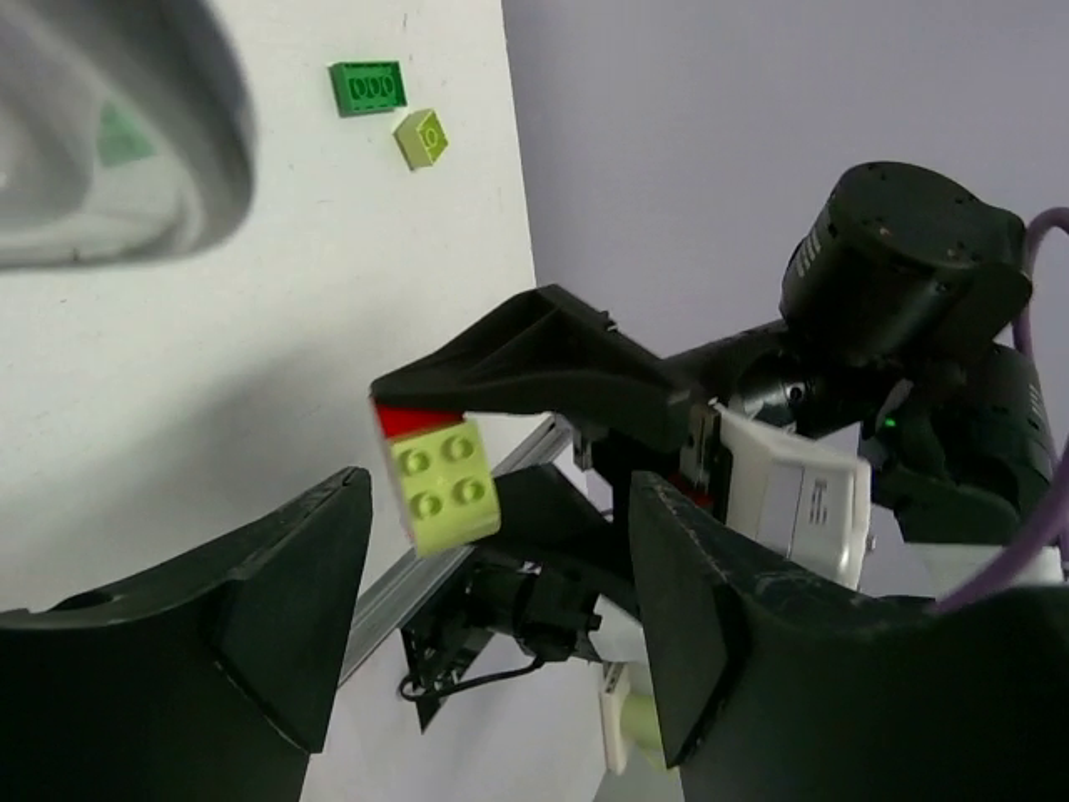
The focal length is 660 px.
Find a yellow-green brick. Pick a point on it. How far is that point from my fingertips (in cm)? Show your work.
Where the fingertips would meet: at (498, 481), depth ≈ 14.9 cm
Yellow-green brick: at (446, 488), depth ≈ 23.5 cm
Ahead = object depth - fingertip depth = 23.5 - 14.9 = 8.6 cm
Right of the fingertips ≈ -2.2 cm
Down from the fingertips ≈ 1.2 cm
Distance = √(ahead² + right² + down²) = √(8.6² + (-2.2)² + 1.2²) = 9.0 cm
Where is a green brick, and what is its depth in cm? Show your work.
Pixel: (369, 87)
Edges: (364, 62), (371, 112)
Apparent size = √((371 - 364)² + (112 - 62)²) = 50 px
Real size ≈ 3.3 cm
Distance from the camera = focal length × real size / apparent size = 660 × 3.3 / 50 = 43.6 cm
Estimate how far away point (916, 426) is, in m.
0.259
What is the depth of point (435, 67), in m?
0.542
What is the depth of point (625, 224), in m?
0.722
